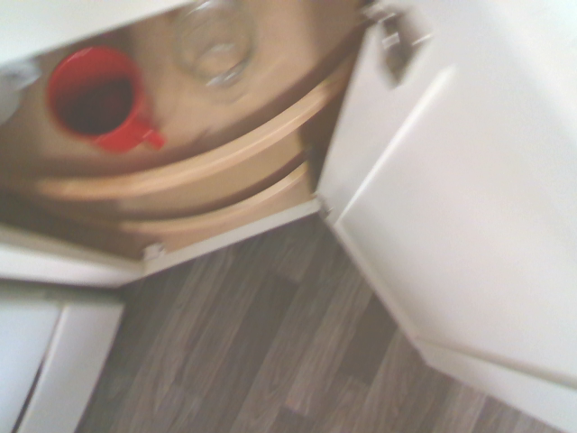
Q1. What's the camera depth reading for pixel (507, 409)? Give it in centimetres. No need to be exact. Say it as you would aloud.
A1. one hundred six centimetres

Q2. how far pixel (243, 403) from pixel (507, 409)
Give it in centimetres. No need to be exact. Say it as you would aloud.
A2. fifty-one centimetres

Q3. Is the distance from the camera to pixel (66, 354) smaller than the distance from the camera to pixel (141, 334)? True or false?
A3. true

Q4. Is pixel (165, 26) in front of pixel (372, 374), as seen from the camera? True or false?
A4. true

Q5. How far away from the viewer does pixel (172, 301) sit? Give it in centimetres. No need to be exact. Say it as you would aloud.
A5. one hundred eight centimetres

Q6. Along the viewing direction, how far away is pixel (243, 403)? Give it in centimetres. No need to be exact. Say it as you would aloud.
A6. one hundred six centimetres

